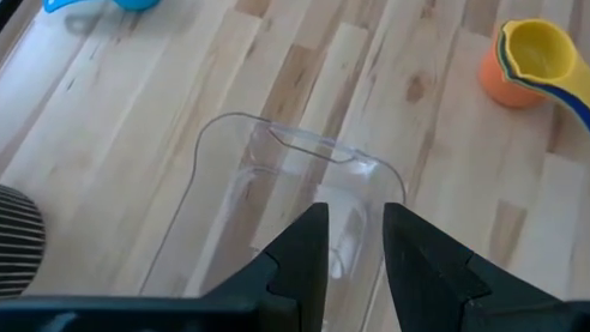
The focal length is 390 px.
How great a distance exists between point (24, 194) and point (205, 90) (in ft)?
0.688

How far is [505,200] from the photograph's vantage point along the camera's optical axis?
1.290 feet

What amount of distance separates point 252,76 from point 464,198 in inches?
10.53

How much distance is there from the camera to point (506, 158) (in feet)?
1.329

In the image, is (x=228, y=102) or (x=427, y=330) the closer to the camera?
(x=427, y=330)

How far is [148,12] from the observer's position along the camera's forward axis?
0.468 m

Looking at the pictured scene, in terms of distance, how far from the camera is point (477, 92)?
0.428 meters

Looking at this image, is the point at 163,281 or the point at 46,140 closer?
the point at 163,281

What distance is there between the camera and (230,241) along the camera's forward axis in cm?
39.4

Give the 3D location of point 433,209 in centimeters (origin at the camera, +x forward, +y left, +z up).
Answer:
(39.4, -14.4, -4.5)

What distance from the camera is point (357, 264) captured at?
383mm

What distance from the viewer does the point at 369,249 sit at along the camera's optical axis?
0.386 metres

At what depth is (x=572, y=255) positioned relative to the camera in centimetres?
37.6

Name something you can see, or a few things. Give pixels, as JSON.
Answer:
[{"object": "clear basket", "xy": [287, 199]}]

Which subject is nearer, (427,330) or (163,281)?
(427,330)

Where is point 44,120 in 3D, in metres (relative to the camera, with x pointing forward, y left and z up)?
(0.435, 0.268, 0.049)

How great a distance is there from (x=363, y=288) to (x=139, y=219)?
23.3 cm

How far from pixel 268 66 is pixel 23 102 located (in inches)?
10.57
